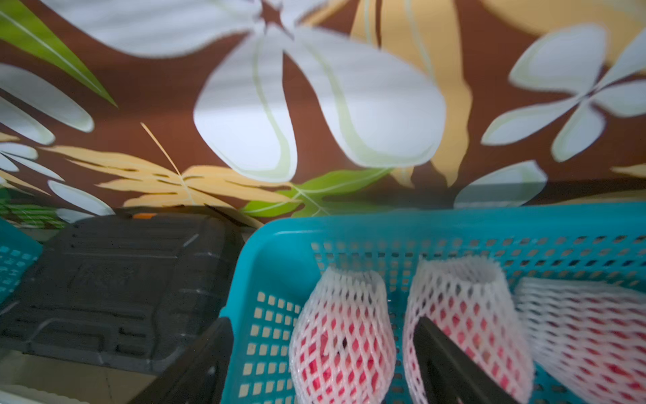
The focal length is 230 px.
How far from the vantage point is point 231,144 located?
0.628 feet

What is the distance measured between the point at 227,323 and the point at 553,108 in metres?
0.207

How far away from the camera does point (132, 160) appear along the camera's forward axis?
225 millimetres

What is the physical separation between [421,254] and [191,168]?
223 mm

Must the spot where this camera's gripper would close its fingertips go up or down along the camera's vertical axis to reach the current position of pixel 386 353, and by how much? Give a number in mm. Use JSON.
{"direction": "down", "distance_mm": 45}

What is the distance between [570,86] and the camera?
12.4cm

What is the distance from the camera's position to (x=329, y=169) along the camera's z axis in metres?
0.202

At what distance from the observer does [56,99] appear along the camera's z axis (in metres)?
0.173

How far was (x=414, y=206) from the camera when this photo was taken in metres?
0.230

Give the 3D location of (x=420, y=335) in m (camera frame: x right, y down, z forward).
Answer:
(0.039, 0.050, 0.091)

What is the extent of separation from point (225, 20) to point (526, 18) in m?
0.144

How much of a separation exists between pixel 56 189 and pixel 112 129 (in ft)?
0.666

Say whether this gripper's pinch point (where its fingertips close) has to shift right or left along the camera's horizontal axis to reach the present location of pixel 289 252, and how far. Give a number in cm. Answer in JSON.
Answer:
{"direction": "left", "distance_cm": 2.7}

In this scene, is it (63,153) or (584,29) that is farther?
(63,153)

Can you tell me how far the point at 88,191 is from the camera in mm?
290

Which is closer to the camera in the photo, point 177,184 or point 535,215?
point 535,215

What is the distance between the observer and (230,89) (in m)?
0.149

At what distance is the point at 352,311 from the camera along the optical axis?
0.160m

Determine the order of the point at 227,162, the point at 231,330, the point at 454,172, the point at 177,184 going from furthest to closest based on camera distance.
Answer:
1. the point at 177,184
2. the point at 227,162
3. the point at 454,172
4. the point at 231,330

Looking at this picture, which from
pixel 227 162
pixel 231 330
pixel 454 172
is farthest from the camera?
pixel 227 162

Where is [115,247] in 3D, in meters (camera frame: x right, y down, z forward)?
(-0.226, 0.048, 0.249)

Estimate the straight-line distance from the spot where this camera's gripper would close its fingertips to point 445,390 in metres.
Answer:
0.046

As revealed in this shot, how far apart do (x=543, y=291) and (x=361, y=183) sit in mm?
151

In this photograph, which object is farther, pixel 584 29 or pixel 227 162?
pixel 227 162

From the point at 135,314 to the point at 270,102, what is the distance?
0.694ft

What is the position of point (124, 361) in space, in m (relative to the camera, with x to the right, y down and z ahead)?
(-0.161, 0.123, 0.186)

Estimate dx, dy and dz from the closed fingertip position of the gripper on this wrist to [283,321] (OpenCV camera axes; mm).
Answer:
(-32, 42, 94)
